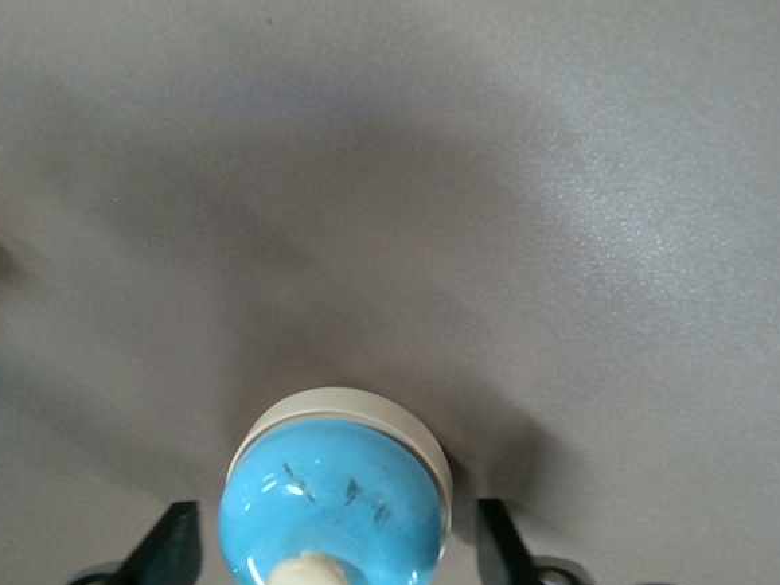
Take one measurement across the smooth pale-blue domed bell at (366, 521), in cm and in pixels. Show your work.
Physical span ≈ 5.6 cm
Edges: (226, 482), (445, 543)
Apparent span = √((445 − 226)² + (543 − 482)²) = 227 px
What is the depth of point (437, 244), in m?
0.129
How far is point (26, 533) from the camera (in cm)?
17.3
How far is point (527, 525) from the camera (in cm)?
14.8
